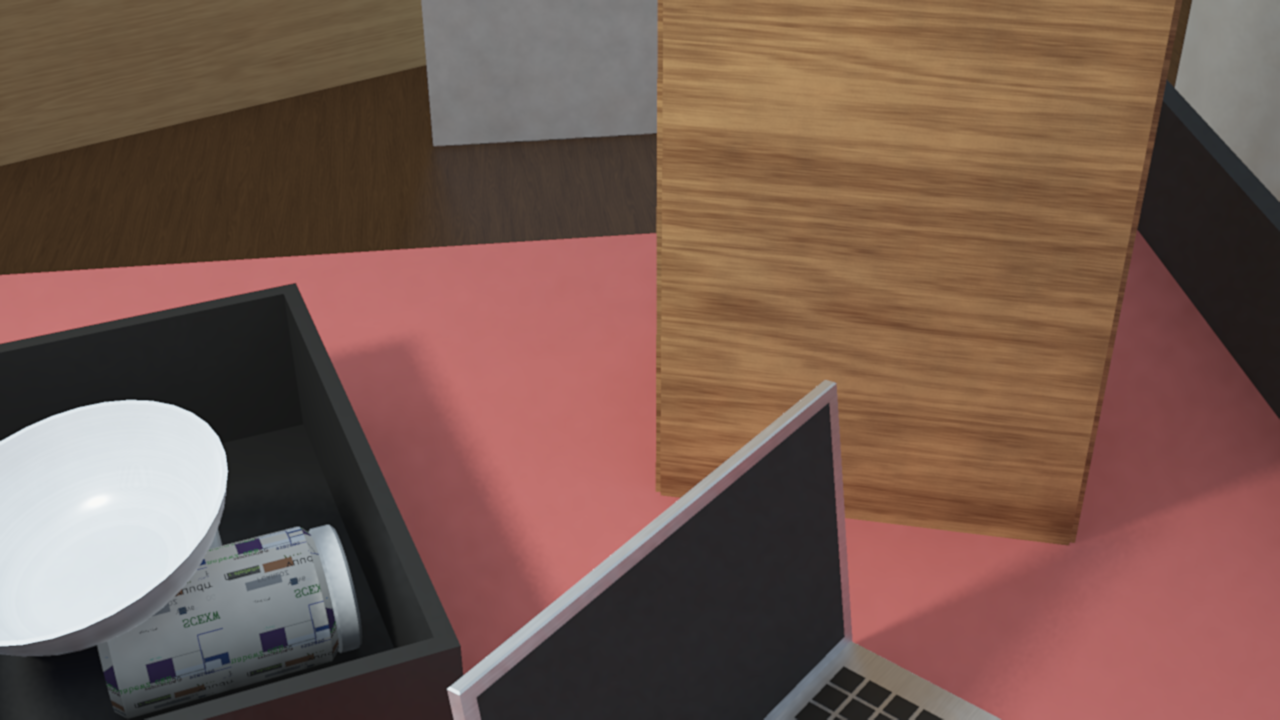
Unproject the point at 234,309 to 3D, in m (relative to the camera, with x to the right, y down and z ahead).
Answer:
(-0.289, -0.036, 1.153)

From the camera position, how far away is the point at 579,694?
806 mm

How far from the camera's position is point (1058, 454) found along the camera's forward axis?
1.076m

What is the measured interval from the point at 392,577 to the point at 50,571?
0.203 metres

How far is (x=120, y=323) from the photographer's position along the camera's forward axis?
44.51 inches

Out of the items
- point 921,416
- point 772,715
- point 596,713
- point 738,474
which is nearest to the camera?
point 596,713

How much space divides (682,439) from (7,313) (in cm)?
61.5

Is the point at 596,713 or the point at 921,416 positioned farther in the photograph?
the point at 921,416

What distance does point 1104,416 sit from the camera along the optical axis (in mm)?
1239

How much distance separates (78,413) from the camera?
3.246 ft

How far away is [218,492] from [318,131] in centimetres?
260.8

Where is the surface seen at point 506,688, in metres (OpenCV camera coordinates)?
(-0.062, 0.154, 0.758)

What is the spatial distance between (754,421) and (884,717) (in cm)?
23.2

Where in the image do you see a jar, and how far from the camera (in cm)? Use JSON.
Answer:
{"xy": [239, 622], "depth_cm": 95.5}

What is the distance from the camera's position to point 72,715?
3.235 ft

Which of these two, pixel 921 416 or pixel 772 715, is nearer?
pixel 772 715

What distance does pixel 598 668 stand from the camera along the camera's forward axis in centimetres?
81.3

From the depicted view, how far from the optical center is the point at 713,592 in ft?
2.892
